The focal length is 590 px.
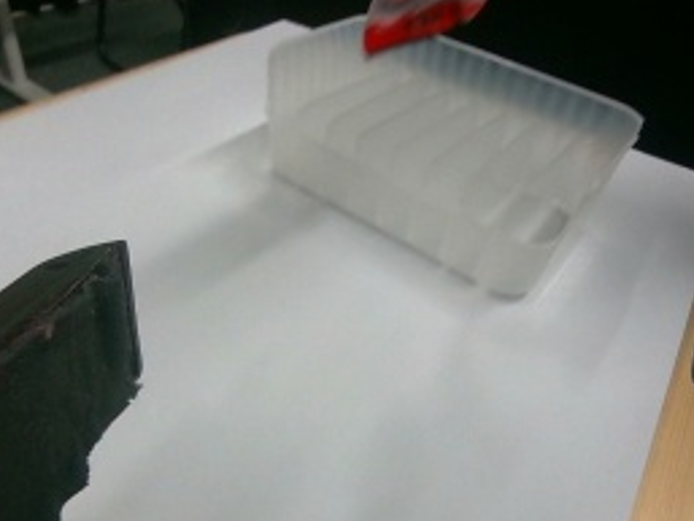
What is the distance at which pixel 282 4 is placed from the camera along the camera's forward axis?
123.3cm

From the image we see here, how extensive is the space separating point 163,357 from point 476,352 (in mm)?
171

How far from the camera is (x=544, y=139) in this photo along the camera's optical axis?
424 mm

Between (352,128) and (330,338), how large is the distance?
0.144 meters

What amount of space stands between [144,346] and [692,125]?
0.659 meters

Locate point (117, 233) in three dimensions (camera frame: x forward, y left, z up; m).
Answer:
(0.376, 0.146, 0.017)

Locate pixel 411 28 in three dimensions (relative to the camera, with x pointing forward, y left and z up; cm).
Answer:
(28.1, -3.2, 11.3)

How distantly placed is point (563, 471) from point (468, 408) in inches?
2.09

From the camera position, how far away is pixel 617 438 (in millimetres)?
299

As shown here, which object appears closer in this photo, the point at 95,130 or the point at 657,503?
the point at 657,503

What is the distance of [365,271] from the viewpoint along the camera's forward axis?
14.75 inches

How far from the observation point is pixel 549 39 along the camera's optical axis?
28.99 inches

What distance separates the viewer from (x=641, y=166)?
0.518m

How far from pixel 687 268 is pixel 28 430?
0.447m

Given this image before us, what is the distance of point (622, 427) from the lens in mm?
304

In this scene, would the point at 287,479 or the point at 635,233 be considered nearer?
the point at 287,479

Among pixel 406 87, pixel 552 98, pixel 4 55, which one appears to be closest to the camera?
pixel 552 98

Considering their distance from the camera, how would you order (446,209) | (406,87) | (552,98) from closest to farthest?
1. (446,209)
2. (552,98)
3. (406,87)

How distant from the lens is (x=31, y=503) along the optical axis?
2.57 inches

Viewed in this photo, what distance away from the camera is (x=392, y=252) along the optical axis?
39.1 cm

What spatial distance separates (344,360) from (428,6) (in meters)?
0.185

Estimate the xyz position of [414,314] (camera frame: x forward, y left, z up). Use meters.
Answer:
(0.351, -0.041, -0.032)
